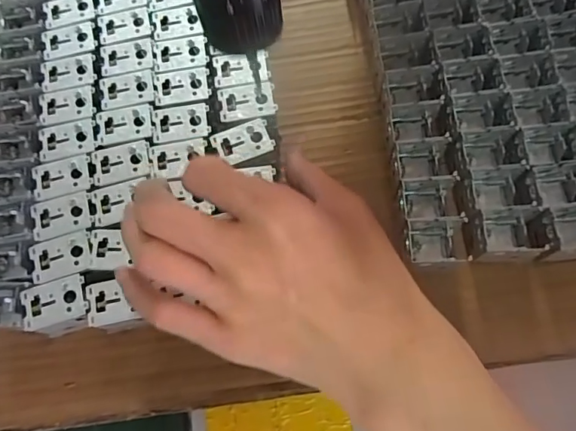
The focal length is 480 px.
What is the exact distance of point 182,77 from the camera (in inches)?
11.17

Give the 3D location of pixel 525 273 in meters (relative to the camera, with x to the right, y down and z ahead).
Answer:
(0.132, 0.032, 0.267)

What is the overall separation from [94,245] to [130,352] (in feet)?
0.208

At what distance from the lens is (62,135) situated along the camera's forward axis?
27.7cm

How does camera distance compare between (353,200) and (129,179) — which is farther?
(129,179)

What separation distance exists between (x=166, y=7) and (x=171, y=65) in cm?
4.3

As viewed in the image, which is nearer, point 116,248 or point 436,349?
point 436,349

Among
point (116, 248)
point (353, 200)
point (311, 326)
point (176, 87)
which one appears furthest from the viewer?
point (176, 87)

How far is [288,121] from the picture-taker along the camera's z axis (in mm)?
305

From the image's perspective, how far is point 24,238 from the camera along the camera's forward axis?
0.260 meters

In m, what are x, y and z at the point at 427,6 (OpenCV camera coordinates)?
(0.085, -0.127, 0.292)

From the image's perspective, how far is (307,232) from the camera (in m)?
0.195

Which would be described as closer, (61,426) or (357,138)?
(61,426)

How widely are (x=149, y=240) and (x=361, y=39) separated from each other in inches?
7.93

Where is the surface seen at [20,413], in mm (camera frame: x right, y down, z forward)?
(-144, 106, 257)

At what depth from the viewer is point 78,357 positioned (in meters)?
0.267

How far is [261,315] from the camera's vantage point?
0.198m

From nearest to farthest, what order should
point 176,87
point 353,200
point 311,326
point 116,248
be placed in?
point 311,326, point 353,200, point 116,248, point 176,87

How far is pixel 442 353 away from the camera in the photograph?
0.196 metres

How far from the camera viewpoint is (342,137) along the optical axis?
30.0 centimetres

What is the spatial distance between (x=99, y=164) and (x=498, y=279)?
0.233 meters

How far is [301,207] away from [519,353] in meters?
0.150

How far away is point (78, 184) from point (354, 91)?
17.7cm
